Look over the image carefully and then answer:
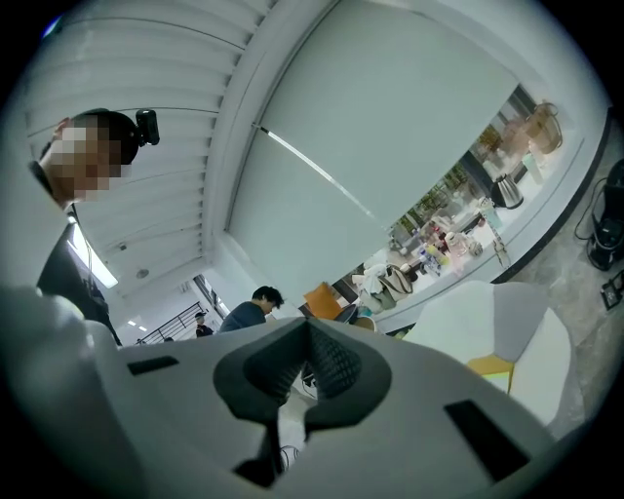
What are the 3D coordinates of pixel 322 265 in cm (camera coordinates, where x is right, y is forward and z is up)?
(12.0, 159.9, -21.2)

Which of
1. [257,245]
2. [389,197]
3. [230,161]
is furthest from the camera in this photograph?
[257,245]

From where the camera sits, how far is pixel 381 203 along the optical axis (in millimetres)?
1059

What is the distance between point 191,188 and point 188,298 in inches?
210.50

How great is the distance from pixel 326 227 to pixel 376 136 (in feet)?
2.894

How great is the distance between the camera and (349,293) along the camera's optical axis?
1.619 metres

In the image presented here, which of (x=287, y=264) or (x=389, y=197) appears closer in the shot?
(x=389, y=197)

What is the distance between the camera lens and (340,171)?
3.692 feet

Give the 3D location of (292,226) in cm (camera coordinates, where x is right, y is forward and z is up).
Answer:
(-21.4, 160.9, 22.0)

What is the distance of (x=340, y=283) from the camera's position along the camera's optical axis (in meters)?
1.612

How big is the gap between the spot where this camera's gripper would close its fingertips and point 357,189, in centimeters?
119.6

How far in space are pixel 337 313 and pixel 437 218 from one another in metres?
1.417

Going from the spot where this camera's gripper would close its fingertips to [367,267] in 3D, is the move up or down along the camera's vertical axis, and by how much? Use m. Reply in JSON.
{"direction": "down", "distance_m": 0.188}

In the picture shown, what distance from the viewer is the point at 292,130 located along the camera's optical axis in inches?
45.94

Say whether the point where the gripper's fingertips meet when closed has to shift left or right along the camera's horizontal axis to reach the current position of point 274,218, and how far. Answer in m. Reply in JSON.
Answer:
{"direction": "left", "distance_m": 0.432}

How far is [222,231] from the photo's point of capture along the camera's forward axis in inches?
92.99

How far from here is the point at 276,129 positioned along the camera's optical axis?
4.047ft

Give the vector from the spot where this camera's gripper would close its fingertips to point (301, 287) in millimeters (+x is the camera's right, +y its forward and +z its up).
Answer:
(-121, 1804, -504)

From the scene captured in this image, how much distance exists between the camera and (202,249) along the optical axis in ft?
8.573

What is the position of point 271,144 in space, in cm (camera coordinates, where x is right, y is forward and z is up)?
(-41.7, 133.1, 106.7)

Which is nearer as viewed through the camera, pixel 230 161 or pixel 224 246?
pixel 230 161

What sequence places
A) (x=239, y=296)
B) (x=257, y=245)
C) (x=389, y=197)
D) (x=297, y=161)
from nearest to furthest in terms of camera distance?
1. (x=389, y=197)
2. (x=297, y=161)
3. (x=257, y=245)
4. (x=239, y=296)

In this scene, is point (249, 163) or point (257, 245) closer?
point (249, 163)

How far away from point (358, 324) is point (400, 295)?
17.81 inches

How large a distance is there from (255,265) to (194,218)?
1.285 meters

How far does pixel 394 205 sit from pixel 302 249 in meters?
1.031

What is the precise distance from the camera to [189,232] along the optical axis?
210.3 cm
